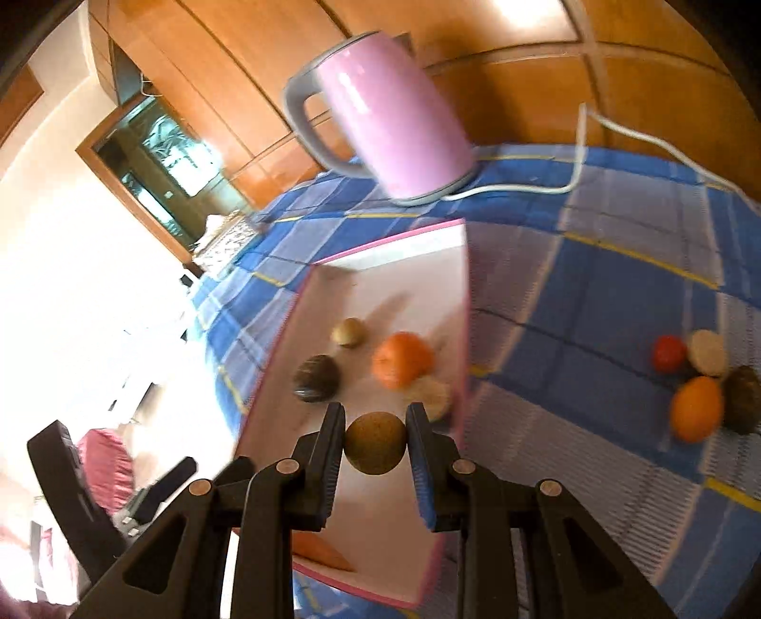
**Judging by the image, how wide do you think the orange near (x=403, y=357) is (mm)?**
42 millimeters

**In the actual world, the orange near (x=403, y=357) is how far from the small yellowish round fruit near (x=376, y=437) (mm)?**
89 millimeters

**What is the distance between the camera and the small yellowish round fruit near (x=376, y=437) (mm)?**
104 millimeters

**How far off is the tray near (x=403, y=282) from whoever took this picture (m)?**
0.287 meters

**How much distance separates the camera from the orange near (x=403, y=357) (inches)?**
7.4 inches

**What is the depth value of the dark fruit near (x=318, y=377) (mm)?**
237 millimeters

